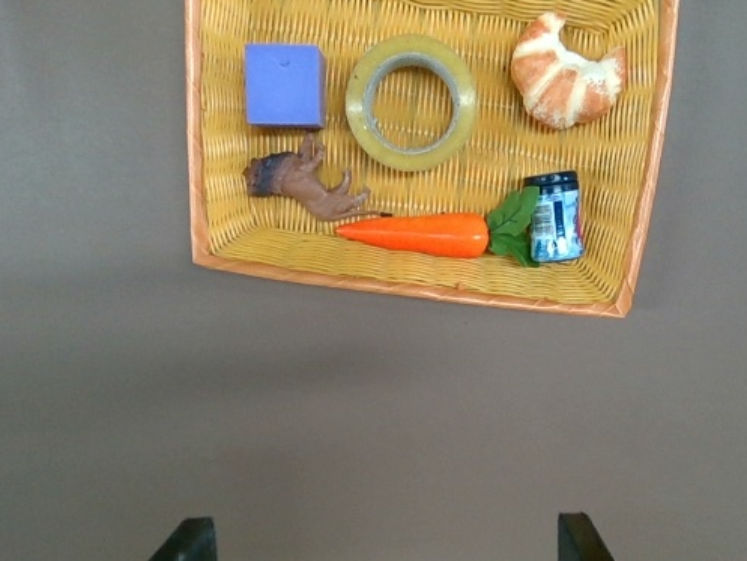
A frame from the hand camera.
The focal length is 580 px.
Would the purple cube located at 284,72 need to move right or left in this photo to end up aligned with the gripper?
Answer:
Right.
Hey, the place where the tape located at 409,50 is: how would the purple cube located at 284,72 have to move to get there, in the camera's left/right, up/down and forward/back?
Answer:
4.0in right, 0.9in up and 0.4in forward.
